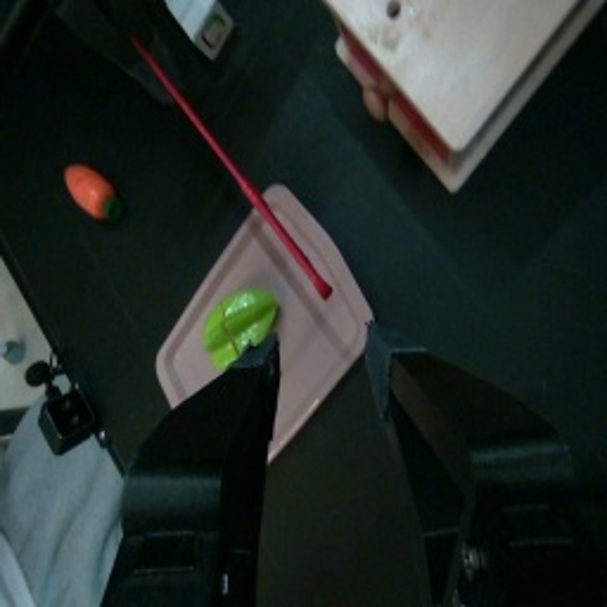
[request] Can you tell how far the point at (41, 586) is from the camera? Use mm.
[reply] 679 mm
[request] Which is closest to the camera between the point at (584, 238) and the point at (197, 456)?
[reply] the point at (197, 456)
[request] Tell me which of the point at (214, 46) and the point at (145, 534) is more distant from the lens.
[reply] the point at (214, 46)
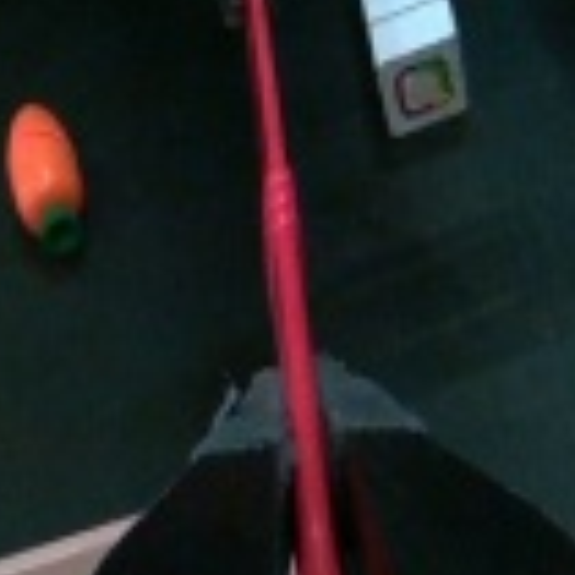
[request] Can you tell how far the point at (41, 386) is from the camera? Use mm.
[reply] 423 mm
[request] Which is closest to the camera between the point at (112, 8) and the point at (2, 320)?
[reply] the point at (2, 320)
[request] Tell me which of the point at (402, 221) and the point at (309, 30) is more distant from the lens.
[reply] the point at (309, 30)
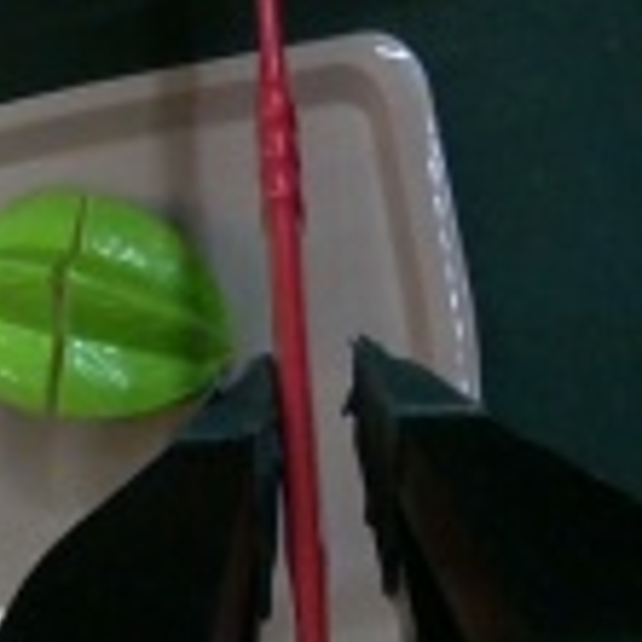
[request] Can you tell how far the point at (164, 517) is from the camera? Use mm.
[reply] 94 mm
